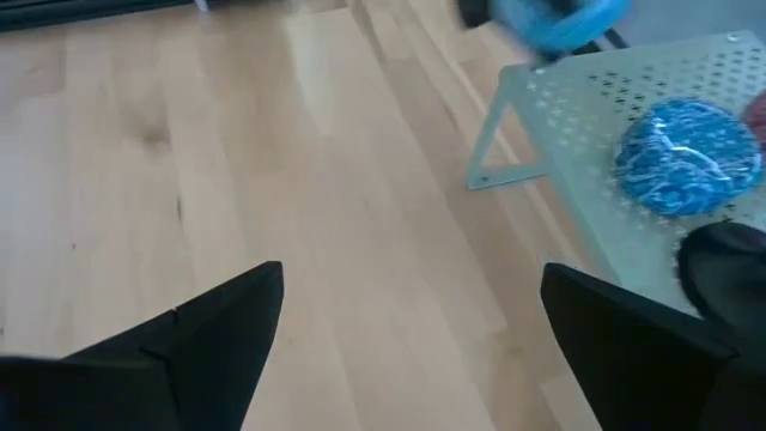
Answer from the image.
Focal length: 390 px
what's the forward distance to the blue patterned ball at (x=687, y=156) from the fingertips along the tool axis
10.0 cm from the fingertips.
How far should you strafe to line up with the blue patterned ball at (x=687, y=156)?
I'd say 14.6 cm right.
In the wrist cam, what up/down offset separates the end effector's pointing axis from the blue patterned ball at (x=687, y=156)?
1.4 cm up.
